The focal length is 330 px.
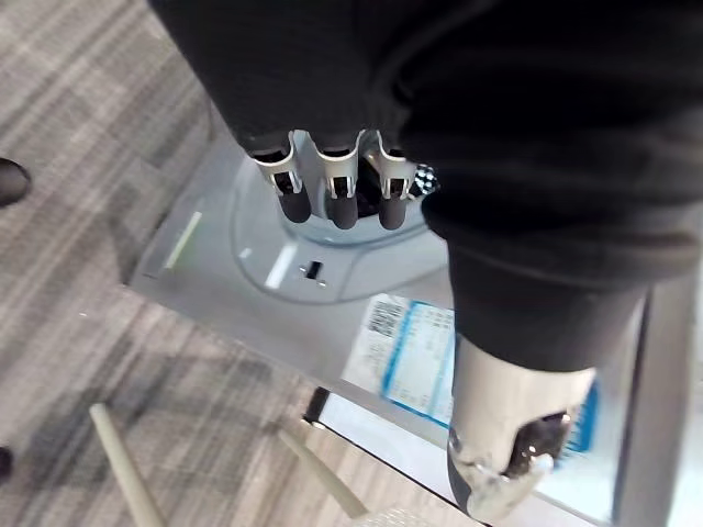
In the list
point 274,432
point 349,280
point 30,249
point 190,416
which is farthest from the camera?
point 274,432

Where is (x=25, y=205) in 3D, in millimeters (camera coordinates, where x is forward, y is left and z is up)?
(451, 459, 93)

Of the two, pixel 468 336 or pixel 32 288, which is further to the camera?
pixel 32 288

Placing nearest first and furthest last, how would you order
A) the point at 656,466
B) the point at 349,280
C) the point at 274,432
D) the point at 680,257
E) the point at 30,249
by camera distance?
the point at 680,257 → the point at 656,466 → the point at 349,280 → the point at 30,249 → the point at 274,432

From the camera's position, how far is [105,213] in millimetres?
516

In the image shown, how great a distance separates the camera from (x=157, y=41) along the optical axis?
0.544 meters

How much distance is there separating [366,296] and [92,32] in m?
0.599

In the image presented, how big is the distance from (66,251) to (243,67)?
0.593 metres

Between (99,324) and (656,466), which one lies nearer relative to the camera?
(656,466)

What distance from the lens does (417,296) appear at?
0.214 meters

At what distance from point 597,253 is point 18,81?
2.206ft

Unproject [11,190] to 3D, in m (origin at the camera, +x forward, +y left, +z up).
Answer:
(0.423, 0.450, 0.107)

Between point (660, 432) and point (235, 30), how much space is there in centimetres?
18.1

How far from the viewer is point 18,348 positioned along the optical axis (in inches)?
17.96

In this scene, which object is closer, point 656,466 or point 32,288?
point 656,466

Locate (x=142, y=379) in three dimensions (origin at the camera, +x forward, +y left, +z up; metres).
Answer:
(0.569, 0.373, -0.181)

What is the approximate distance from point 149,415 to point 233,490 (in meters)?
0.273

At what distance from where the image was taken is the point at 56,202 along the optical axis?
474 millimetres

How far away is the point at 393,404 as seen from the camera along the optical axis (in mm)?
190

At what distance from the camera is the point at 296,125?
0.070 metres

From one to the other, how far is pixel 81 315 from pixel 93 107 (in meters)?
0.314

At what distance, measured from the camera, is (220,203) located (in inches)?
18.28

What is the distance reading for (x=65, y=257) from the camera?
48.5 cm
